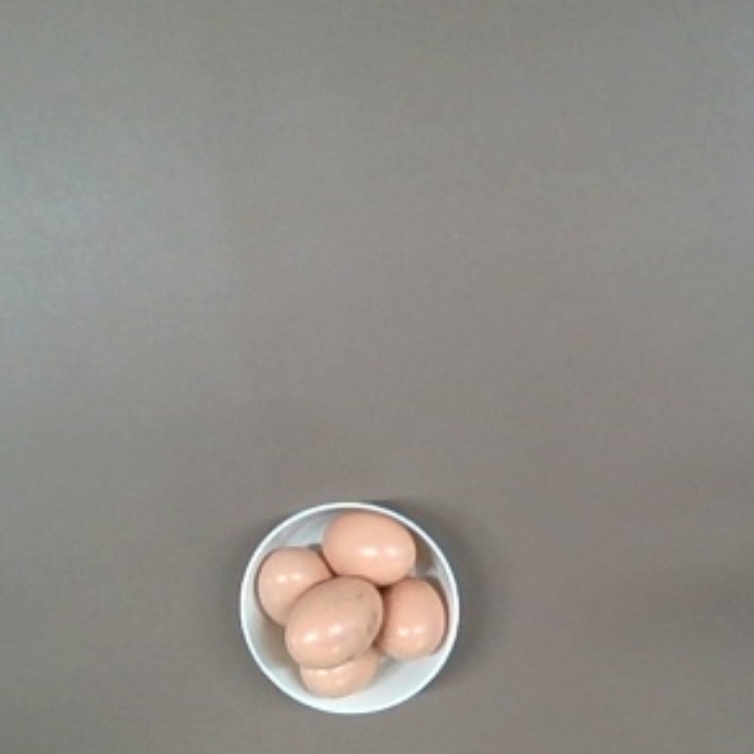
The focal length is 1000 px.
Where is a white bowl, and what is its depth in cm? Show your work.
Location: (401, 680)
Endpoints: (242, 609), (457, 609)
Apparent size = 457 - 242 = 215 px
Real size ≈ 11.9 cm
Distance from the camera = focal length × real size / apparent size = 1000 × 11.9 / 215 = 55.3 cm
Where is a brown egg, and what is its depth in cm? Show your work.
Location: (332, 629)
Endpoints: (288, 623), (378, 623)
Apparent size = 378 - 288 = 90 px
Real size ≈ 4.7 cm
Distance from the camera = focal length × real size / apparent size = 1000 × 4.7 / 90 = 52.2 cm
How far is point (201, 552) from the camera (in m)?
0.587
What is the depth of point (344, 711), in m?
0.550
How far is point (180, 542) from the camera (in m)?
0.586
